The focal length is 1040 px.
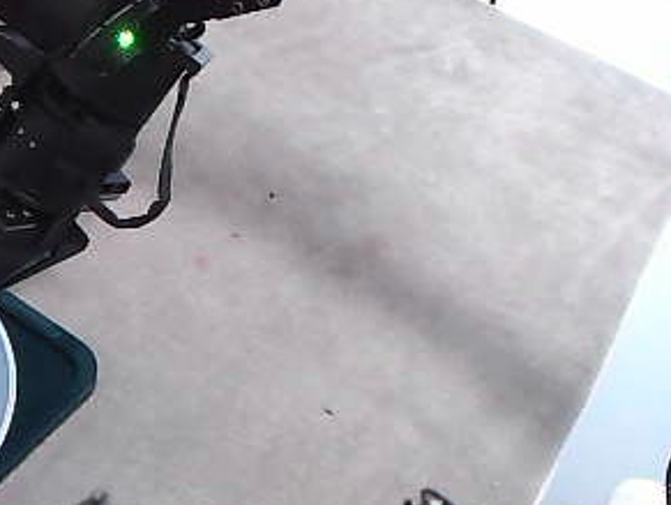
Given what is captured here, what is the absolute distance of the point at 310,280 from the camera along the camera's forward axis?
68.5 centimetres

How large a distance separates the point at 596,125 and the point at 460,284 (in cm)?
25.8

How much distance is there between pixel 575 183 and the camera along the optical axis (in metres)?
0.83

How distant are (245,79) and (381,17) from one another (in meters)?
0.17

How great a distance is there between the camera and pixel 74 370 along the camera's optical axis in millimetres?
579

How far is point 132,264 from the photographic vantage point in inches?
25.71

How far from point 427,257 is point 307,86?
0.19 meters

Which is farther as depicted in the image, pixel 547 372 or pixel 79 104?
pixel 547 372

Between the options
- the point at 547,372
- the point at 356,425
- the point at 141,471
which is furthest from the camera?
the point at 547,372

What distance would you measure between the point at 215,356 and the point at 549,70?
18.51 inches

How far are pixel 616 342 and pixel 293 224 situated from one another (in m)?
0.23

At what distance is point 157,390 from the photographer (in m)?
0.59

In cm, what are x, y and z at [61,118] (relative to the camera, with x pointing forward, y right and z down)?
(48.8, -12.9, -6.3)

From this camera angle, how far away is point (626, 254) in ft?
2.59

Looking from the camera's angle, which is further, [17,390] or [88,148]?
[17,390]

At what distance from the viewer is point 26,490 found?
1.712 feet

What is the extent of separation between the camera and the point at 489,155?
2.736 feet

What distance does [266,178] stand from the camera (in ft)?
2.44

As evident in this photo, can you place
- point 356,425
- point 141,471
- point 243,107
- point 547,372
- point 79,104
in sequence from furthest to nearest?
point 243,107 > point 547,372 > point 356,425 > point 141,471 > point 79,104

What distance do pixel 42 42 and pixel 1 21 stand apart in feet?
0.08

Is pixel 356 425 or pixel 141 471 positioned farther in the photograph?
pixel 356 425

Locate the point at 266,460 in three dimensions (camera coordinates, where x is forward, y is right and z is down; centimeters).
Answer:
(57.5, -3.8, 11.6)

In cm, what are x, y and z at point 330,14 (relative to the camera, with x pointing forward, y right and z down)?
(91.8, -0.5, -20.4)
